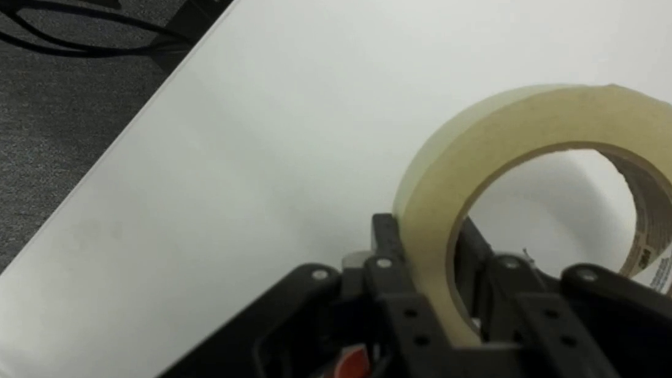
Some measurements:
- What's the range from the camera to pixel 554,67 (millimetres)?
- About 236 mm from the camera.
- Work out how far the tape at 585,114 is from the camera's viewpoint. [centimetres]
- It's roughly 13.7 cm from the lens.
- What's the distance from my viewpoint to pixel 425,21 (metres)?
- Roughly 0.237 m.
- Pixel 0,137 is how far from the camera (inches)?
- About 45.2 in.
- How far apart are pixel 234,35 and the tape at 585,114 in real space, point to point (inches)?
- Around 7.3 in, point to point.
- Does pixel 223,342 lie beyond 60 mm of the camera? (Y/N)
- Y
